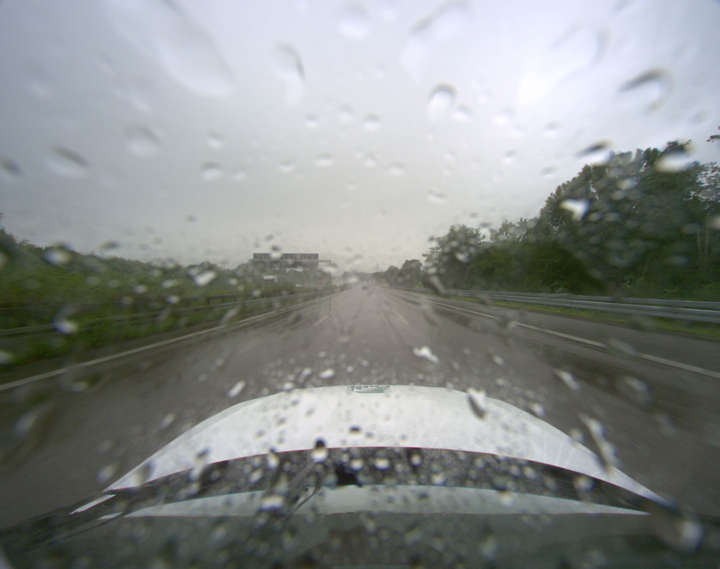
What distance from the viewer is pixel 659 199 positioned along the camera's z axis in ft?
68.4

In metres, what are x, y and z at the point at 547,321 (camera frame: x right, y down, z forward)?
(7.21, 1.48, 10.64)

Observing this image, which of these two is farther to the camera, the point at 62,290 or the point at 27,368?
the point at 62,290

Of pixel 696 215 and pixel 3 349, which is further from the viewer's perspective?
pixel 696 215

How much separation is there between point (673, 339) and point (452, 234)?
55.6 meters

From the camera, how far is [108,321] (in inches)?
279

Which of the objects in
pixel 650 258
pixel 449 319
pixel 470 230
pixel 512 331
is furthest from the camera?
pixel 470 230

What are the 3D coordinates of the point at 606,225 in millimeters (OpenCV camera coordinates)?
(22182, -5233, 24746)

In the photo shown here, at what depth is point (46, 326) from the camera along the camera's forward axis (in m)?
5.97

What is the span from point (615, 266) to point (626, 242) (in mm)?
3869

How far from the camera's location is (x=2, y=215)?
28100mm

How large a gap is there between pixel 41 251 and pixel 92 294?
63416 mm

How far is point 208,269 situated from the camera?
245 ft

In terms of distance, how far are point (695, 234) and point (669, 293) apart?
11.1 meters

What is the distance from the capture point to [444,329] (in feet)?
29.3

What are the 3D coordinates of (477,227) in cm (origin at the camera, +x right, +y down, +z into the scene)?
(2630, -1272, 6296)

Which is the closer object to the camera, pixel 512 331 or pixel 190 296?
pixel 512 331

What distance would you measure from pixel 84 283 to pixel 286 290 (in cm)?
1744

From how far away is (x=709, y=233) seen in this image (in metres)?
23.8

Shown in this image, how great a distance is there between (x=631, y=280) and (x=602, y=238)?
26.2 feet

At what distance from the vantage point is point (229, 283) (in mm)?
18480

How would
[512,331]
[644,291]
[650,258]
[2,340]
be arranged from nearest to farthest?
1. [2,340]
2. [512,331]
3. [644,291]
4. [650,258]

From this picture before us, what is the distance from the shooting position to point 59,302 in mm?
6308
